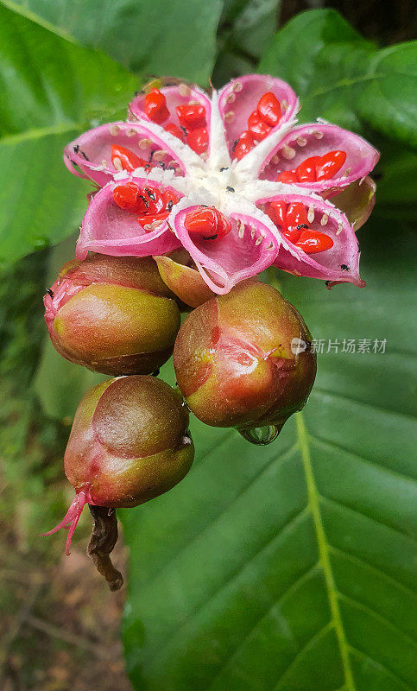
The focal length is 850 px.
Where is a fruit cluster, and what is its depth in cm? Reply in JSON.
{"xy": [199, 265], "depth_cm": 12.5}
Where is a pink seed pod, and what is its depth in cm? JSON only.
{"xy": [126, 446], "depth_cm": 12.7}
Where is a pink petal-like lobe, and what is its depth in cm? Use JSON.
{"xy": [122, 136], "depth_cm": 14.8}
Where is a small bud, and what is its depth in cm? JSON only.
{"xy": [244, 358], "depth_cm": 11.9}
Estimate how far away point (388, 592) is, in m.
0.16
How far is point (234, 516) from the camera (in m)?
0.17
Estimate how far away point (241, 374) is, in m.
0.12
